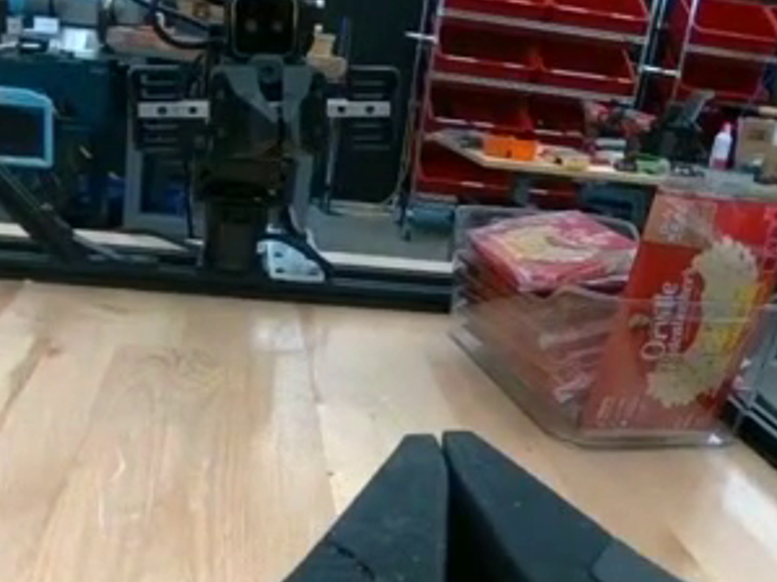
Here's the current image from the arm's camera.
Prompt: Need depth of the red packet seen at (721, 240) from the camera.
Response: 496 mm

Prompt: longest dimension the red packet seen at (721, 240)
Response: 152 mm

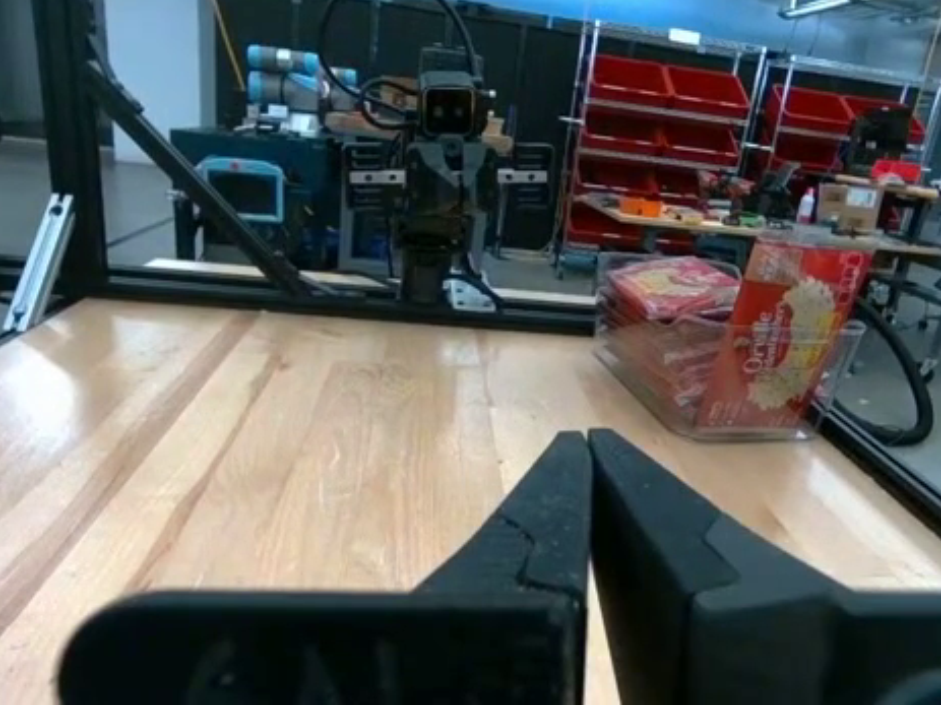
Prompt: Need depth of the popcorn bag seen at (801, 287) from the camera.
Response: 498 mm

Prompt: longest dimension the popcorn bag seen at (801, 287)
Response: 151 mm

